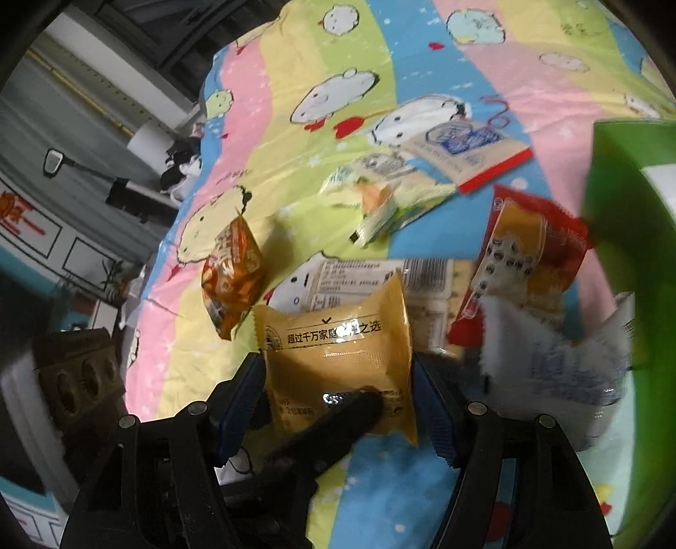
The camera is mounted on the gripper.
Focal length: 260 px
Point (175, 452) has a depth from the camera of 5.1 cm.
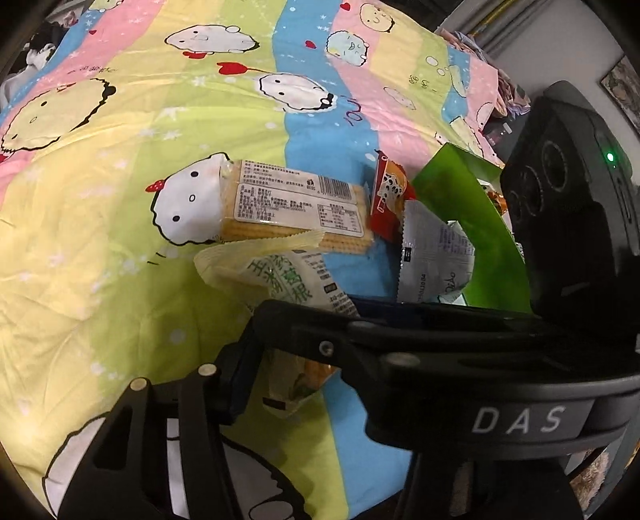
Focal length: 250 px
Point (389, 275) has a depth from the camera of 17.3 cm.
